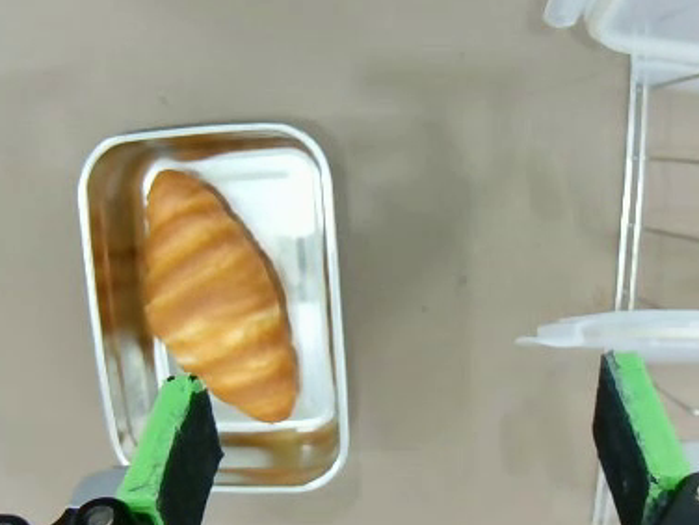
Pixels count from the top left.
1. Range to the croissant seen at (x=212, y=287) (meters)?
I'd estimate 0.327 m.
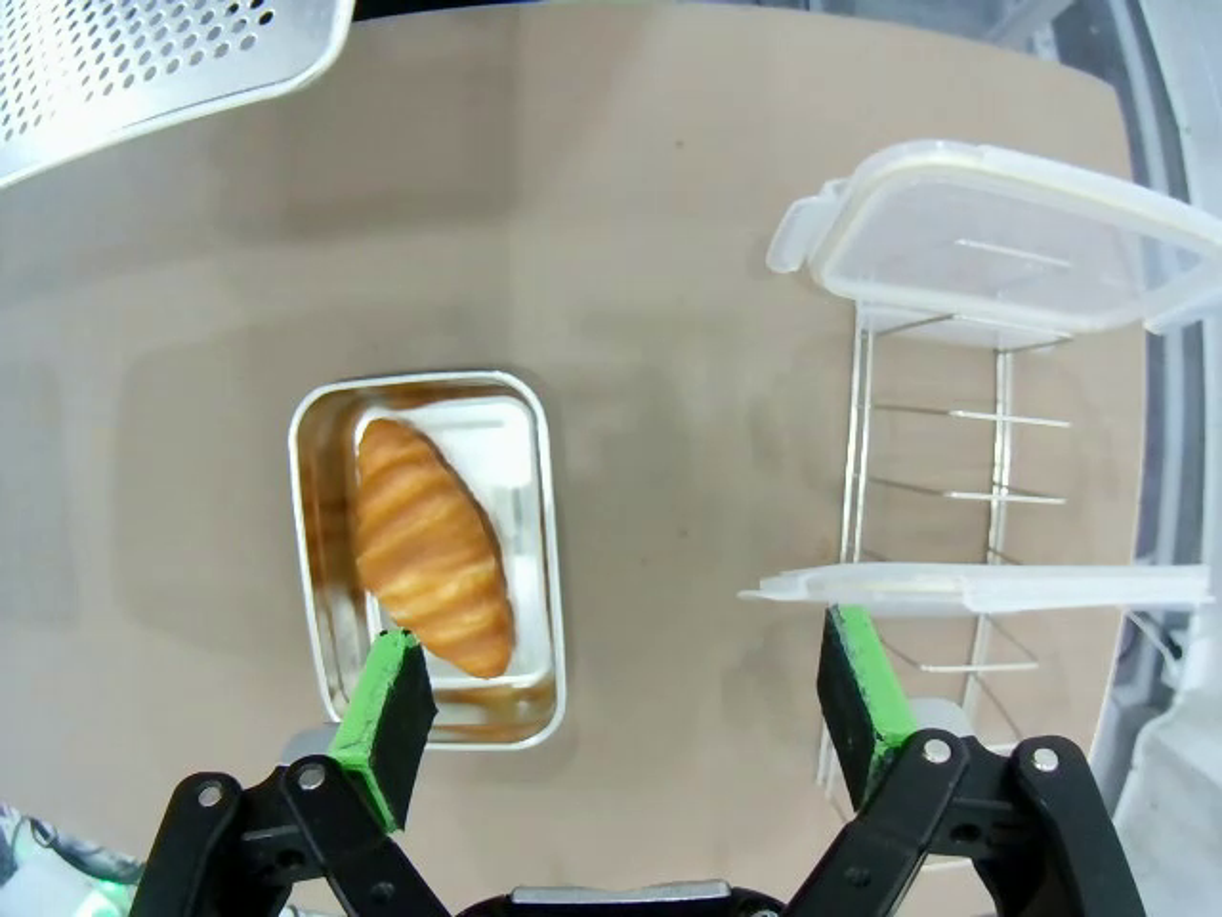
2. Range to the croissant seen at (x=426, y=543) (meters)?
I'd estimate 0.327 m.
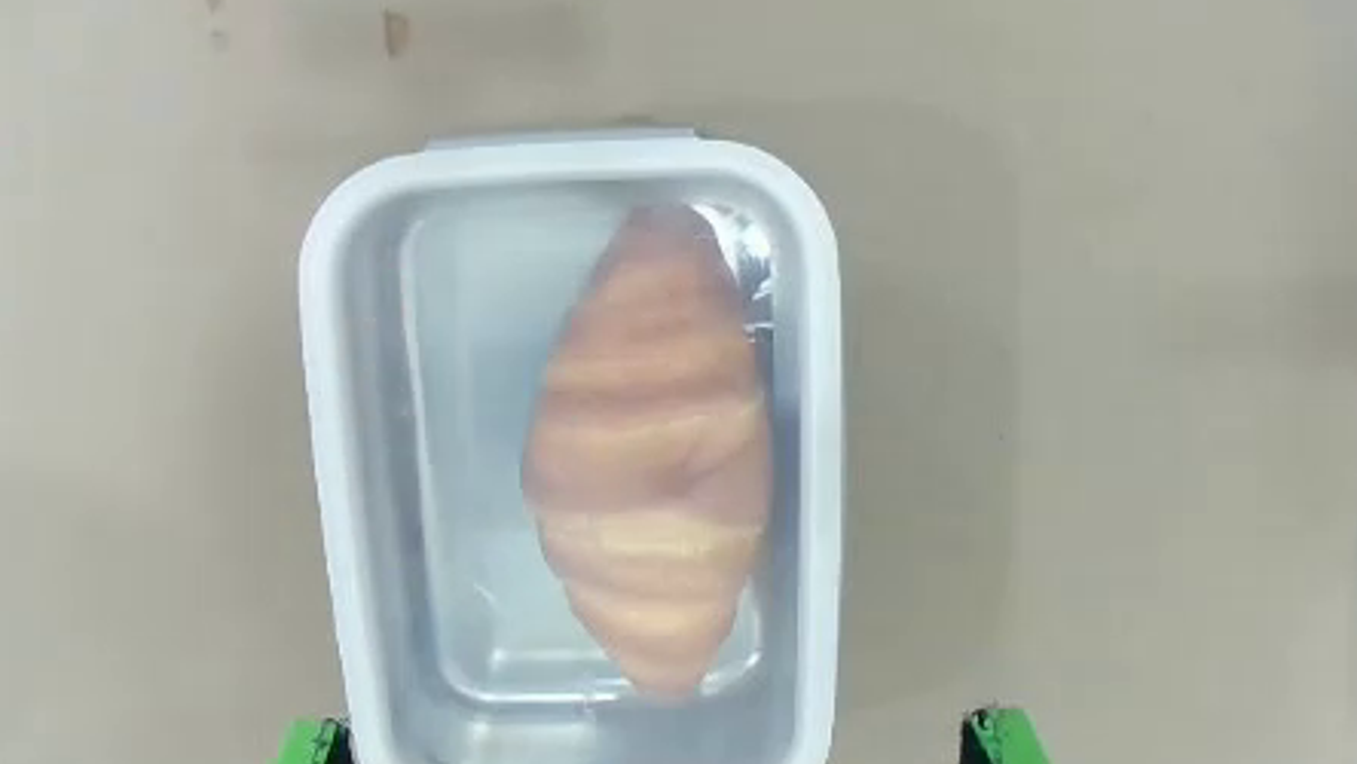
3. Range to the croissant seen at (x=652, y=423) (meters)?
I'd estimate 0.291 m.
